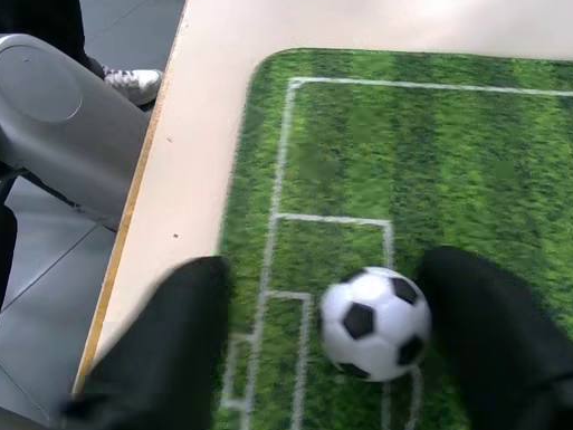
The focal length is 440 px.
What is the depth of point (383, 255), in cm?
11.1
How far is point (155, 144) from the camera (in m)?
0.128
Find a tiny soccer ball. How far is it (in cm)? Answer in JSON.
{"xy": [375, 316], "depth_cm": 8.4}
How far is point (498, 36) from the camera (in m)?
0.147
